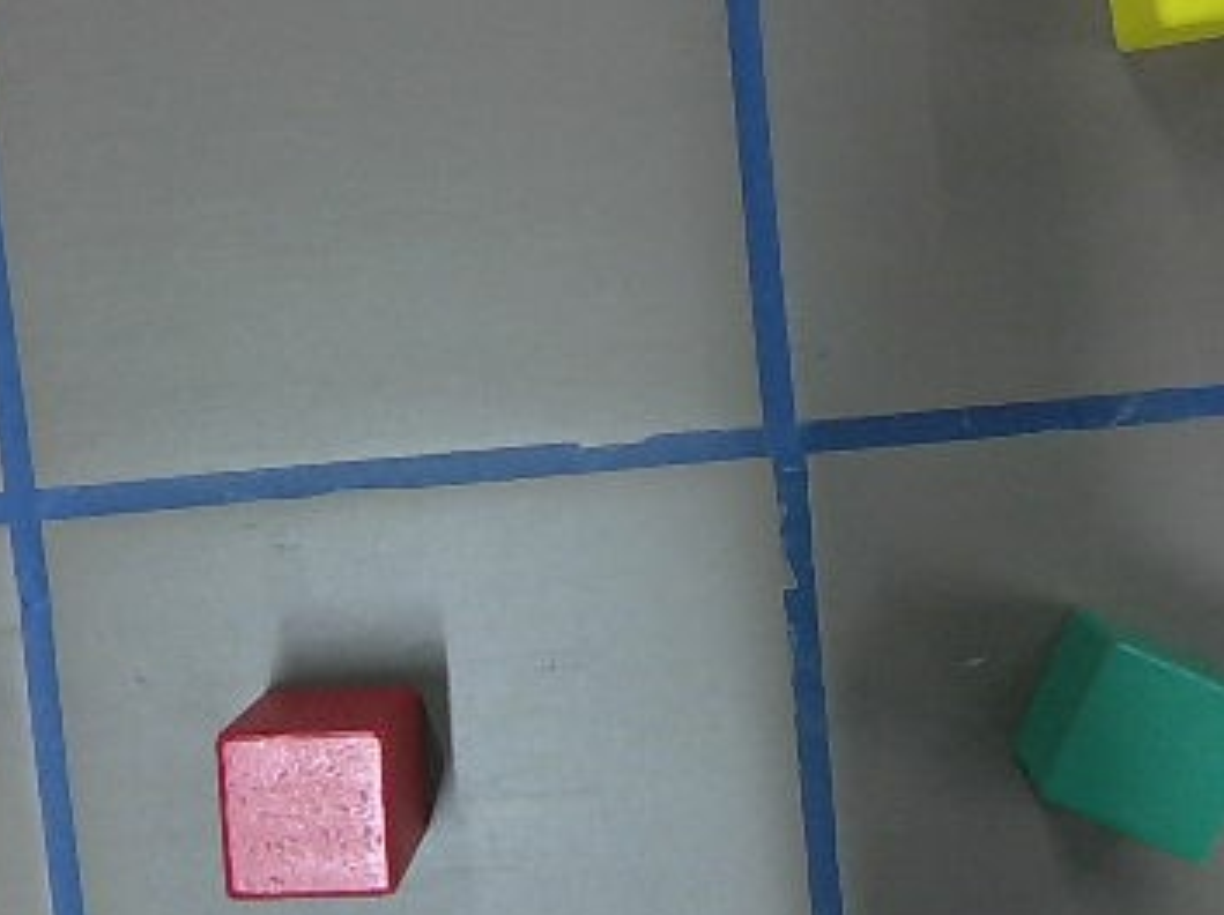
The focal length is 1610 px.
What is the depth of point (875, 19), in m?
0.482
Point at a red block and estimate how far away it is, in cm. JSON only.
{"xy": [327, 764], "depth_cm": 45.3}
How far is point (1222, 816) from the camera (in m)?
0.443
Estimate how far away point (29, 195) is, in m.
0.496
